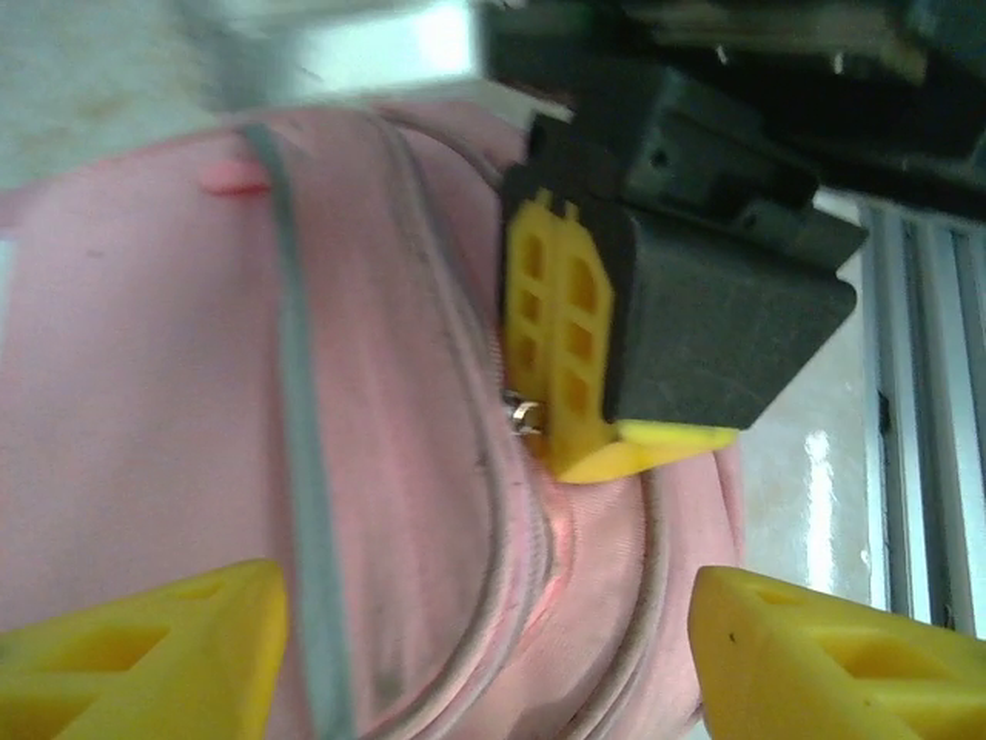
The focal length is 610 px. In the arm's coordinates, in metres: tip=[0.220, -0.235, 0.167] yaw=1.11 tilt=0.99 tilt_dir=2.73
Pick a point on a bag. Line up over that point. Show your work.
Bag: pixel (481, 600)
Where the gripper would land: (497, 619)
Error right in the picture: about -0.003 m
Error up in the picture: about 0.003 m
Picture right, in the arm's axes = (cos(yaw), sin(yaw)) = (cos(1.11), sin(1.11)) = (0.445, 0.896)
Picture up, in the arm's axes = (-sin(yaw), cos(yaw)) = (-0.896, 0.445)
Move = error right * picture right + error up * picture up = -0.003 * (0.445, 0.896) + 0.003 * (-0.896, 0.445) = (-0.004, -0.001) m
New position = tip + move = (0.220, -0.235) + (-0.004, -0.001) = (0.216, -0.236) m
Distance to move = sqrt((-0.004)^2 + (-0.001)^2) = 0.004 m
Lined up to begin with (within 0.02 m)? 0.004 < 0.02, so yes
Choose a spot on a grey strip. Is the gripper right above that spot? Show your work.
Grey strip: pixel (319, 585)
Where the gripper would land: (497, 619)
Error right in the picture: about -0.038 m
Error up in the picture: about 0.008 m
Picture right, in the arm's axes = (cos(yaw), sin(yaw)) = (cos(1.11), sin(1.11)) = (0.445, 0.896)
Picture up, in the arm's axes = (-sin(yaw), cos(yaw)) = (-0.896, 0.445)
Move = error right * picture right + error up * picture up = -0.038 * (0.445, 0.896) + 0.008 * (-0.896, 0.445) = (-0.024, -0.030) m
New position = tip + move = (0.220, -0.235) + (-0.024, -0.030) = (0.196, -0.265) m
Distance to move = sqrt((-0.024)^2 + (-0.030)^2) = 0.038 m
Lined up (within 0.02 m)? 0.038 >= 0.02, so no
